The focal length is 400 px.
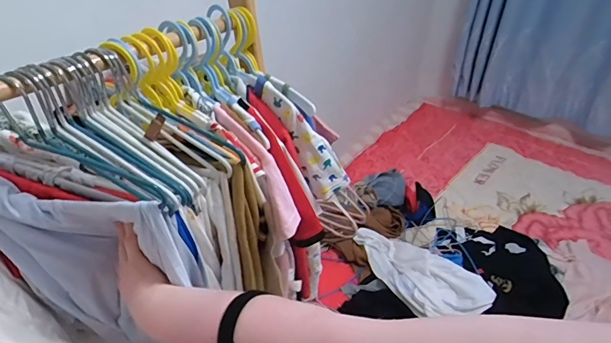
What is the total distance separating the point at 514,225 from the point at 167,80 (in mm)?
1467

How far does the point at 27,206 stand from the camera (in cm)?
46.7

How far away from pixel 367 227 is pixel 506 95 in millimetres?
1073

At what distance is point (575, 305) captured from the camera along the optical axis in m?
1.15

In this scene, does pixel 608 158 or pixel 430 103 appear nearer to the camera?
pixel 608 158

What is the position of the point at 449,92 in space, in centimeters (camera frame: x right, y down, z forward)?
(76.7, -42.0, 214.1)

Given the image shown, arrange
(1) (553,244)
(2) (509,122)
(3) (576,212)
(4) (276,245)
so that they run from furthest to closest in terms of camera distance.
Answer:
(2) (509,122), (3) (576,212), (1) (553,244), (4) (276,245)

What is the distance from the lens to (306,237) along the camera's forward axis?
633mm

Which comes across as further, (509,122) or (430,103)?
(430,103)

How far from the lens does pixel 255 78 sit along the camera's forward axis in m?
0.56

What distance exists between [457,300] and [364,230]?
39.8 centimetres

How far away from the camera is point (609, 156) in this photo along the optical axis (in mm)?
1815

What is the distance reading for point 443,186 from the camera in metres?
1.74

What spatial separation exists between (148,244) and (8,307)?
0.675ft

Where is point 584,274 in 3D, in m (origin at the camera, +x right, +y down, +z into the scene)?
(0.837, 0.308, 1.208)

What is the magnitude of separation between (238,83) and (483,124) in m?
1.80

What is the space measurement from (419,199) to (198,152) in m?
1.22

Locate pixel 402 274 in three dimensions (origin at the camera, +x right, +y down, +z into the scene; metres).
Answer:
(0.293, 0.311, 1.214)

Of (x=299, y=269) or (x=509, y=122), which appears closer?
(x=299, y=269)

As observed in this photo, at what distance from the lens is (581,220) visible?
4.895 ft

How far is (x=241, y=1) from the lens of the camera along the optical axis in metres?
0.58

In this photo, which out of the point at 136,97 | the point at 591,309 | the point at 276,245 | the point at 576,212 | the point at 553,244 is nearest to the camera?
the point at 136,97

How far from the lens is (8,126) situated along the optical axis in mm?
567
